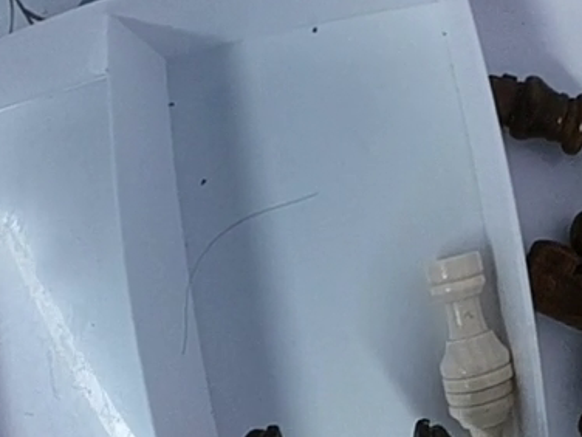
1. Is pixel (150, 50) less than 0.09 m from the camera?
no
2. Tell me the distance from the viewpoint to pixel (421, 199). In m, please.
About 0.127 m.
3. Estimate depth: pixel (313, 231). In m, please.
Its depth is about 0.132 m.
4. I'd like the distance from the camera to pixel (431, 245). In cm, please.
Pixel (431, 245) sits about 12.6 cm away.
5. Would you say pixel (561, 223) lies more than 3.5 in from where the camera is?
yes
